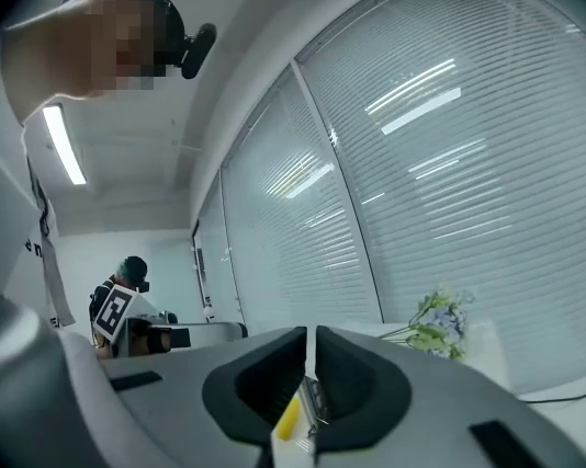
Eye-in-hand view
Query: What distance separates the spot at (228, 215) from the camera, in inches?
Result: 58.6
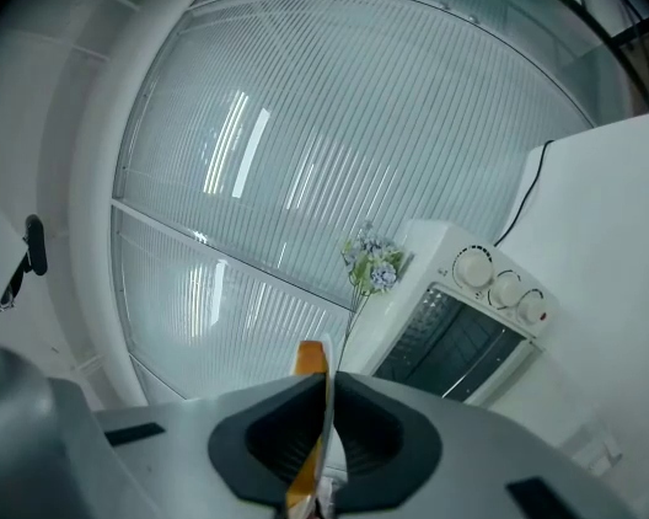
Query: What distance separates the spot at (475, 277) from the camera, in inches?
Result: 7.4
